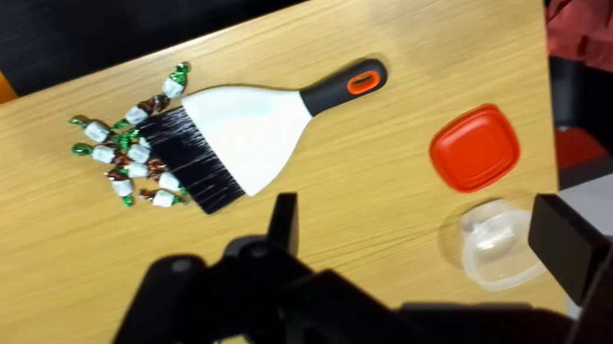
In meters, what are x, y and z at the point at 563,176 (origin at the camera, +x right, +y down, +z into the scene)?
(0.904, 0.017, 1.468)

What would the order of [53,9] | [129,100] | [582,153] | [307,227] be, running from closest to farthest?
[129,100], [307,227], [53,9], [582,153]

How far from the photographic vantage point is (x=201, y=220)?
595 mm

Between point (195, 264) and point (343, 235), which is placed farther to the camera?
point (343, 235)

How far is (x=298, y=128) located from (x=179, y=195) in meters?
0.181

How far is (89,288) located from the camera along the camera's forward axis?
24.90 inches

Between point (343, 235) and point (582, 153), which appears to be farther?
point (582, 153)

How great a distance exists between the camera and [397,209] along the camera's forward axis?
0.612 m

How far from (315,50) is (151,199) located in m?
0.283

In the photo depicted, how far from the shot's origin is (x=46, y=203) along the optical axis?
0.564 m

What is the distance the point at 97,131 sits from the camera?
51.2 centimetres

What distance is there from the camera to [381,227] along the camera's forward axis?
624 mm

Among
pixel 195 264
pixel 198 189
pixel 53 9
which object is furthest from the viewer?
pixel 53 9

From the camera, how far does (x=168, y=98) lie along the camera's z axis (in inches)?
20.15

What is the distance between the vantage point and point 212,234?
0.608 meters

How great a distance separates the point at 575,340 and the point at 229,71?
1.560 feet

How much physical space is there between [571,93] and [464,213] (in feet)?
1.362

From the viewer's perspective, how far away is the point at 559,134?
1.428 m

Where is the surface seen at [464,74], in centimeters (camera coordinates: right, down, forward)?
(19.6, -12.2, 52.4)

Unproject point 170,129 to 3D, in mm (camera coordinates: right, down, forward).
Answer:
(-156, -50, 509)

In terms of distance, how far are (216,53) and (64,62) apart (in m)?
0.985

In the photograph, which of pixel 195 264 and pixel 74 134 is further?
pixel 74 134

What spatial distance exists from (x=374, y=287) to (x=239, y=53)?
0.409m
